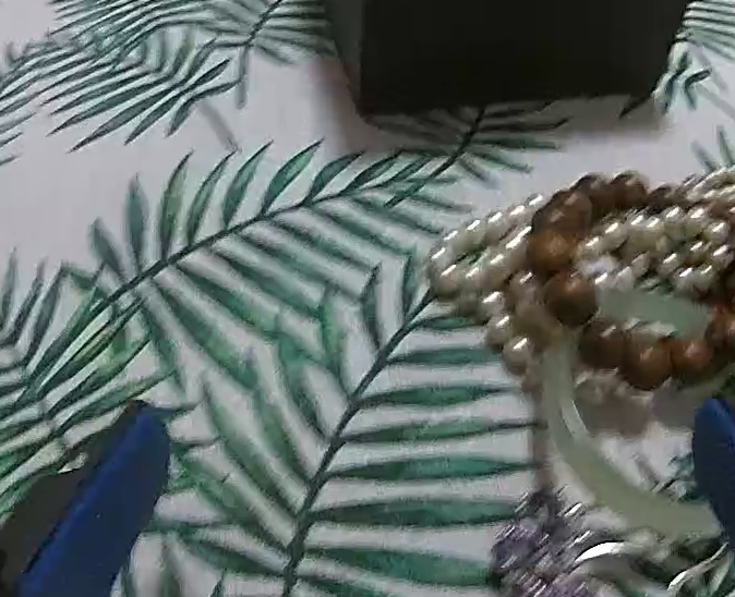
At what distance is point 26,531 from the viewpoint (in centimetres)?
7.7

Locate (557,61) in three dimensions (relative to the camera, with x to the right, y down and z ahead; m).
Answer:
(0.069, -0.085, 0.225)

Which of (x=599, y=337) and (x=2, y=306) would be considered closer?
(x=599, y=337)

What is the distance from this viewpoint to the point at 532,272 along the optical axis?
167 mm

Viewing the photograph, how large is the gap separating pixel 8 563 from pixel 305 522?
8.6cm

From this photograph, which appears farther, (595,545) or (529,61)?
(529,61)

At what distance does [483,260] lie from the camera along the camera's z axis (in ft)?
0.621

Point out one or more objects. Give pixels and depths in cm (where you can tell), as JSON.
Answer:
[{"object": "brown wooden bead bracelet", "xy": [606, 272]}, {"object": "white cloth", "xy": [236, 235], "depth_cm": 19.9}]

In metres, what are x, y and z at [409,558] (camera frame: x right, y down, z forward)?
(0.009, 0.060, 0.146)

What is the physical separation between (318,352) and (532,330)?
5.7 centimetres

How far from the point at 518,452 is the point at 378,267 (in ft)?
0.220

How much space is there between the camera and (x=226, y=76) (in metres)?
0.244

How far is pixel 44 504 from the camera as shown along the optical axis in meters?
0.083

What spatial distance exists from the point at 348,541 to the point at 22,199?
15.2 cm

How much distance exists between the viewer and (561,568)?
0.132 meters

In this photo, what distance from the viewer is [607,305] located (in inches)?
6.65

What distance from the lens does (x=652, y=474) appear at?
157mm

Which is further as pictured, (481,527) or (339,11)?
(339,11)
